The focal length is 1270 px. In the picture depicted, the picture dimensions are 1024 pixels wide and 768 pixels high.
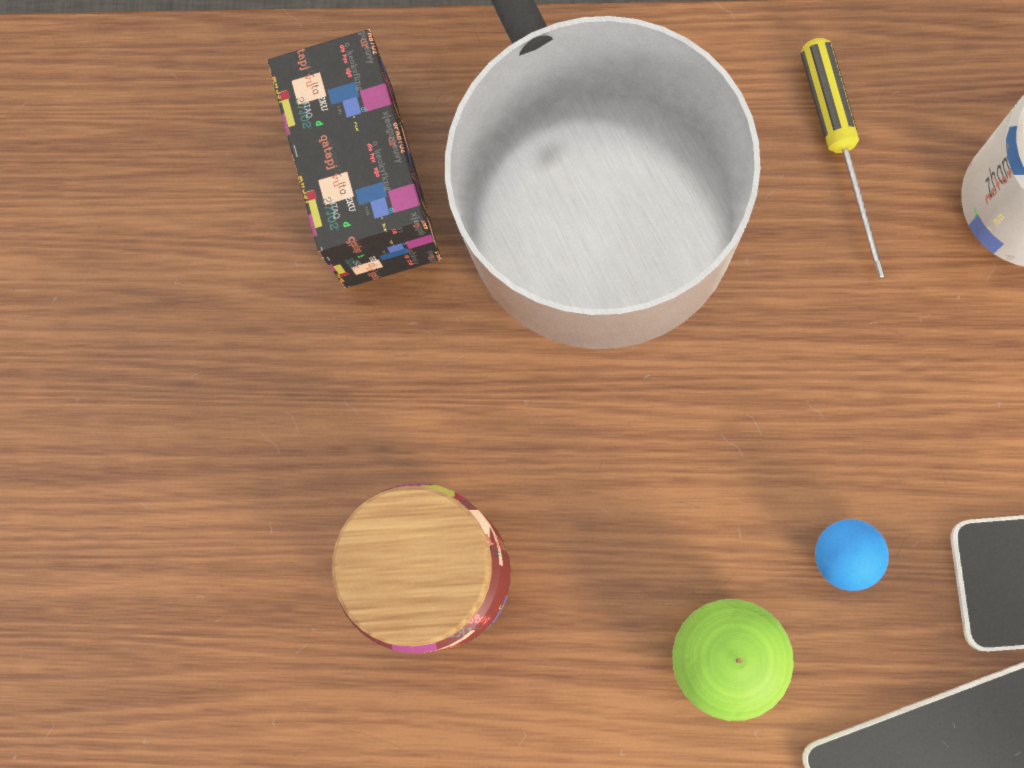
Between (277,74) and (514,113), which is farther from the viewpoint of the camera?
(514,113)

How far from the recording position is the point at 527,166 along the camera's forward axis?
783 millimetres

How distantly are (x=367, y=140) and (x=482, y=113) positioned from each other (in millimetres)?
69

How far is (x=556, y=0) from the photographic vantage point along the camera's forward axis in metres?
1.62

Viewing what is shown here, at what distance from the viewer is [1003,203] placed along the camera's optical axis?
698 millimetres

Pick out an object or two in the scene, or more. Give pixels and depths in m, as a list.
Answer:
- ball (851, 554): 0.690 m
- screwdriver (836, 117): 0.759 m

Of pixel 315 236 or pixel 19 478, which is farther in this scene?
pixel 19 478

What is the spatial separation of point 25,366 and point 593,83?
39.1cm

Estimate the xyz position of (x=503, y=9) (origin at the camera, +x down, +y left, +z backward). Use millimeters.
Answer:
(-208, 5, -706)

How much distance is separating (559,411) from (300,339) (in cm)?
16.5

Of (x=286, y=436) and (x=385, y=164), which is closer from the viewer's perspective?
(x=385, y=164)

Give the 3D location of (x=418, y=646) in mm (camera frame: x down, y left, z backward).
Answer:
(134, 48, -646)

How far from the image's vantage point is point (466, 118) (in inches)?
27.93

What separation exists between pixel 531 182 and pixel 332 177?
0.436 feet

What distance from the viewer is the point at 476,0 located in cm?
162.8

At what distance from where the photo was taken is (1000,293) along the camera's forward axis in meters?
0.75

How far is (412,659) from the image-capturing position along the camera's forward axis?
735 mm

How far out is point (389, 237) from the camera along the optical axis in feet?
2.34
